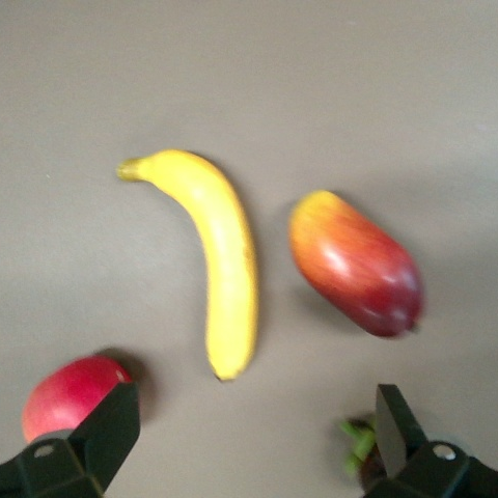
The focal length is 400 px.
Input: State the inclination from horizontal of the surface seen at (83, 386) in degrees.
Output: 54°
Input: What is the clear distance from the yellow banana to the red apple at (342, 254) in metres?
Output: 0.03 m
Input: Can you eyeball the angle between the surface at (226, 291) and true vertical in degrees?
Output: 85°
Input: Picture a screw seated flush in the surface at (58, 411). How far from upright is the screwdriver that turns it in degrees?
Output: 17°
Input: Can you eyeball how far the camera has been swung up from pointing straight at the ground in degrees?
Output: 9°
